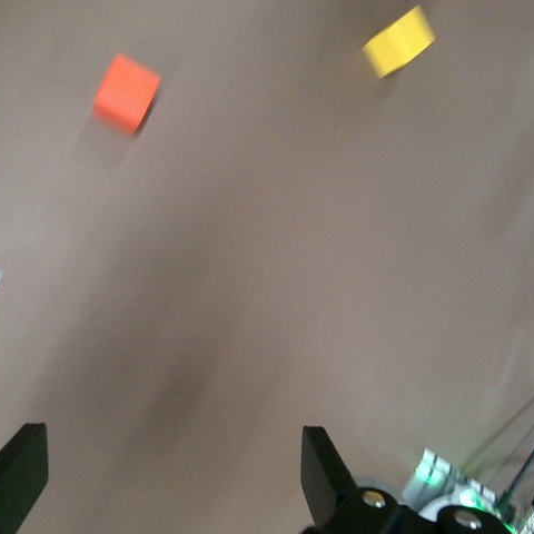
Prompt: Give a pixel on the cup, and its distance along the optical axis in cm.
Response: Not in view

Prompt: Where in the image can you see the orange cube?
Response: (125, 92)

